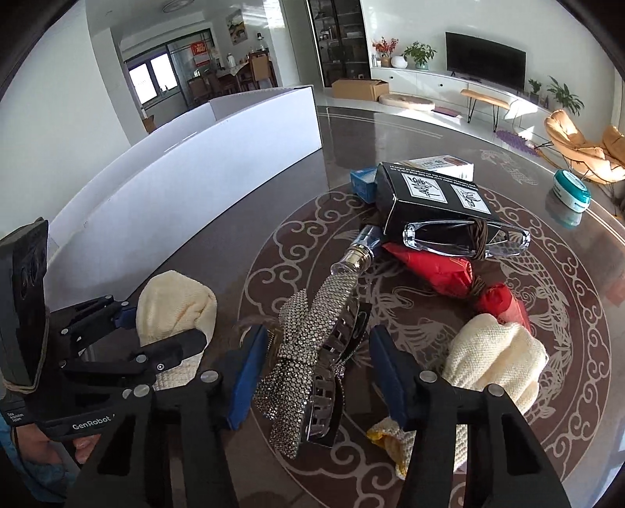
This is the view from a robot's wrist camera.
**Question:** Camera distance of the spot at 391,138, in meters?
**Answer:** about 0.339 meters

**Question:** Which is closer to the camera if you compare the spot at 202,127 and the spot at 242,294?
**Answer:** the spot at 242,294

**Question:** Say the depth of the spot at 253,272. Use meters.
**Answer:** about 0.204 meters

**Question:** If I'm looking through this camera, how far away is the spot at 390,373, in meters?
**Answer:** about 0.080 meters

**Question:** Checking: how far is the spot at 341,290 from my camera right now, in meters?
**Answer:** about 0.128 meters

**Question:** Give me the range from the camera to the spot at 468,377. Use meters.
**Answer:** about 0.092 meters

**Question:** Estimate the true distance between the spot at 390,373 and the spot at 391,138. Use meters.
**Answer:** about 0.373 meters

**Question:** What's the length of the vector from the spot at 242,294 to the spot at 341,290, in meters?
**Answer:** about 0.099 meters

